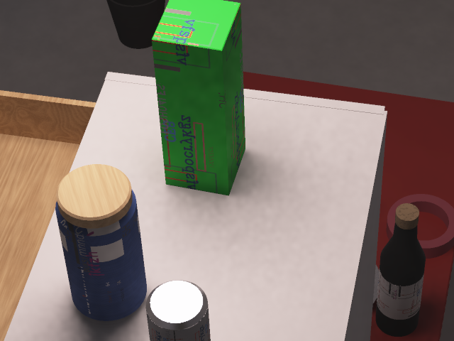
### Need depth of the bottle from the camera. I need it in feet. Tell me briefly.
Estimated at 5.9ft.

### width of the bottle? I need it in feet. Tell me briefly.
Around 0.2ft, I'd say.

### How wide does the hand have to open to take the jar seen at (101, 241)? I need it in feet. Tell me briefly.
It's about 0.2ft across.

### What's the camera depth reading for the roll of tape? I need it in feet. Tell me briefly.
About 6.7ft from the camera.

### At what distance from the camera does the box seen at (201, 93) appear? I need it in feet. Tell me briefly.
It's about 4.3ft away.

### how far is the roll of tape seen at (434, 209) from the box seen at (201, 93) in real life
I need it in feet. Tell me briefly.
Roughly 2.7ft.

